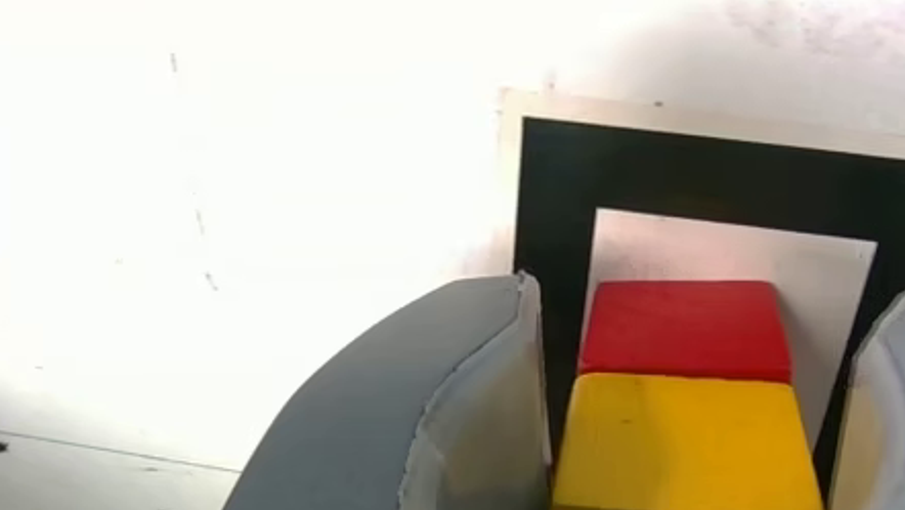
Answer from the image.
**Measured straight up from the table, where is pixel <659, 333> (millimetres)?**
27

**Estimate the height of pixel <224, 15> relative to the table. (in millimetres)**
0

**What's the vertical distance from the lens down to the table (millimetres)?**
170

